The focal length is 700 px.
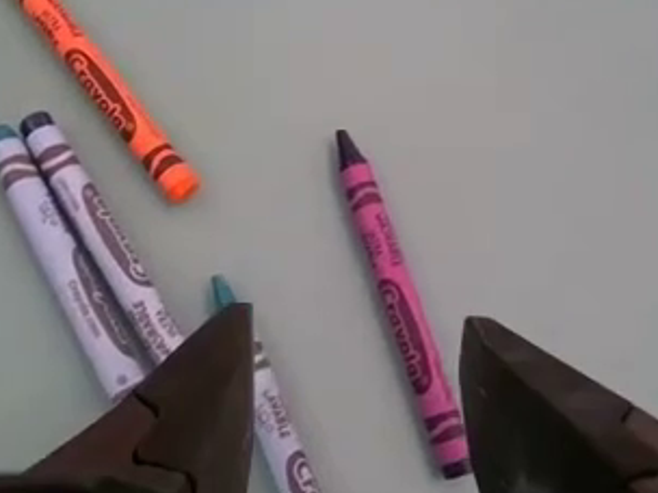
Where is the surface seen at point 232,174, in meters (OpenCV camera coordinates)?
(-0.025, -0.019, 0.183)

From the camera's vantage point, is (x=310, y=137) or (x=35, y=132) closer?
(x=35, y=132)

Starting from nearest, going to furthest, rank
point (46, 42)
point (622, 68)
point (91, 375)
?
point (91, 375)
point (46, 42)
point (622, 68)

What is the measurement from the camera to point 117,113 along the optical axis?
0.568 ft

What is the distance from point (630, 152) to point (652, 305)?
1.97 inches

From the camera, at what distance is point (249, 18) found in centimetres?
20.1

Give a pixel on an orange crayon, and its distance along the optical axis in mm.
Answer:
(85, 61), 175 mm

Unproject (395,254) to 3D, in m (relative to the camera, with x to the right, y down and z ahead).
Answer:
(0.017, 0.002, 0.182)

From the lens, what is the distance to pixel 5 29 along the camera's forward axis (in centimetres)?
17.8

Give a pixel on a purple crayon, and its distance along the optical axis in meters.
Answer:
(397, 299), 0.178 meters

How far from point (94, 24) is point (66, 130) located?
0.034 metres

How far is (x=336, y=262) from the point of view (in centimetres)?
18.2

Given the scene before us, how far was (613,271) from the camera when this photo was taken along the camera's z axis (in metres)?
0.207

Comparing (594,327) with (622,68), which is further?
(622,68)

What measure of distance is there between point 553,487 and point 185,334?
10.4cm

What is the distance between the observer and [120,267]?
0.159m

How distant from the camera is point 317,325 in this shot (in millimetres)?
175

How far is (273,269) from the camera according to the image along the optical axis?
6.97 inches

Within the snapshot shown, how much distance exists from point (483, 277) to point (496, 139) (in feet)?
0.147
